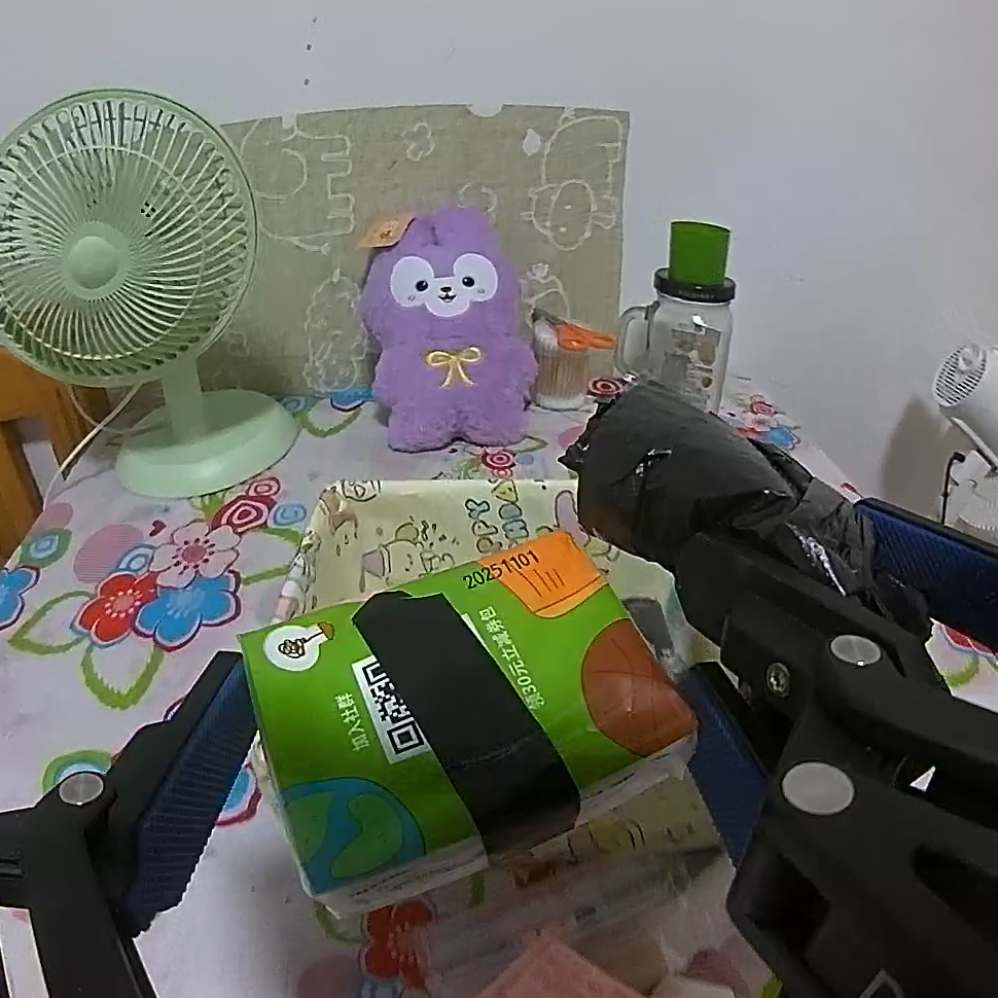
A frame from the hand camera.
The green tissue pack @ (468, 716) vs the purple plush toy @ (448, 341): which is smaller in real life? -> green tissue pack
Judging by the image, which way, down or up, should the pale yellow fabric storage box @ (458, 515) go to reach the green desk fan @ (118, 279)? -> up
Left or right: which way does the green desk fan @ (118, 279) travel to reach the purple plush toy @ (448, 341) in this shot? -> right
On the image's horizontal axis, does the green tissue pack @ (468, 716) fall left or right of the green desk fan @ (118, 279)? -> right
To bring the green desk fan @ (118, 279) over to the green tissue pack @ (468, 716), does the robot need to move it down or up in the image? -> down
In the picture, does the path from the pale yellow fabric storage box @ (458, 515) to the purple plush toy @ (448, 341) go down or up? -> up
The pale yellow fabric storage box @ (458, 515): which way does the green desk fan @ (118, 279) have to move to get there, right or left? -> right
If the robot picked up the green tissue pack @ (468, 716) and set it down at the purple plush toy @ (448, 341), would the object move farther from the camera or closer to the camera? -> farther
